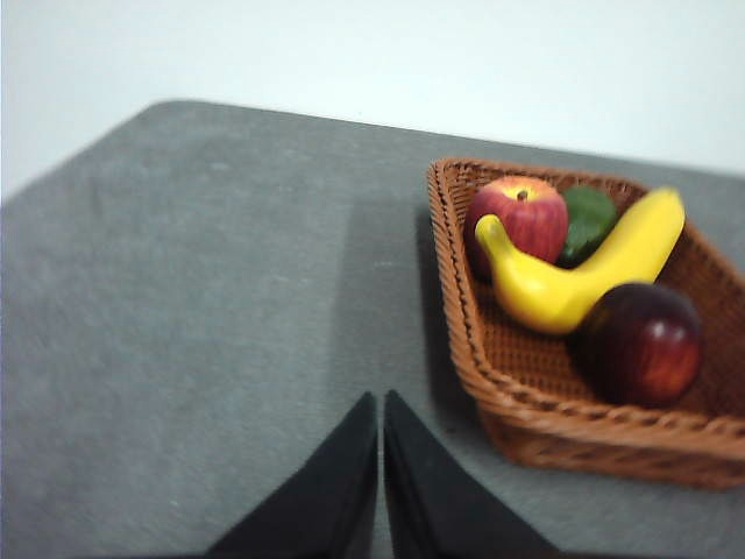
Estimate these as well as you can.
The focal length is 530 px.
### Viewed in portrait after a clockwise quarter-turn, does the green fruit @ [594, 214] lie toward the bottom or top?
Bottom

### With the gripper at the image centre, which of its sides is less likely to bump the wicker basket @ [541, 416], right or left?
Left

